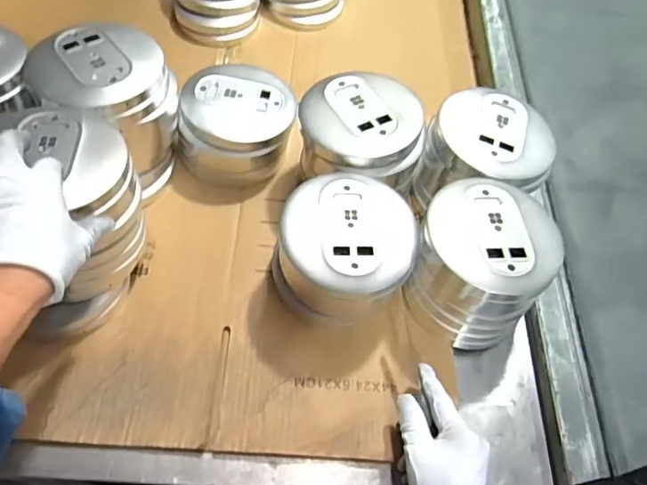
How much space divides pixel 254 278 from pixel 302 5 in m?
0.504

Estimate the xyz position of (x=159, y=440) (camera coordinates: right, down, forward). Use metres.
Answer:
(-0.150, 0.181, 0.497)

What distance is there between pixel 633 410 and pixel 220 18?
0.748m

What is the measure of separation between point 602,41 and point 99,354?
783 millimetres

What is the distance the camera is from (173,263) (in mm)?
587

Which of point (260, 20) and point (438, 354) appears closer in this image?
point (438, 354)

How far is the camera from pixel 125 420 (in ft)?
1.653

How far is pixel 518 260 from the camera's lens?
19.44 inches

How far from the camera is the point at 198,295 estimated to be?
571 millimetres

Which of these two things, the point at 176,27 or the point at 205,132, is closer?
the point at 205,132

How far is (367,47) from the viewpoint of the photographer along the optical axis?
84.9cm

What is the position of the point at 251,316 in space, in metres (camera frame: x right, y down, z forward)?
(-0.075, 0.077, 0.565)

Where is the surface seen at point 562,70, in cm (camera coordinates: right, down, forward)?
(33.7, -24.3, 76.7)

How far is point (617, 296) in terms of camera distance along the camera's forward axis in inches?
23.15

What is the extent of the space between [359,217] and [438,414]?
0.626ft

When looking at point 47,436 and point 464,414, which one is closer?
point 47,436

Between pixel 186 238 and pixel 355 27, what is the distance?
481 mm

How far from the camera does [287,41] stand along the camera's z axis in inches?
33.29

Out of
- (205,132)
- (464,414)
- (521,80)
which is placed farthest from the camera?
(521,80)

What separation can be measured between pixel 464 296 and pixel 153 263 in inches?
12.85

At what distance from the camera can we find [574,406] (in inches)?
21.22

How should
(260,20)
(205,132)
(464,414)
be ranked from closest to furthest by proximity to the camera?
(464,414), (205,132), (260,20)

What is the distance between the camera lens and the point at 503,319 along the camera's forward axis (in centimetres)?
54.8
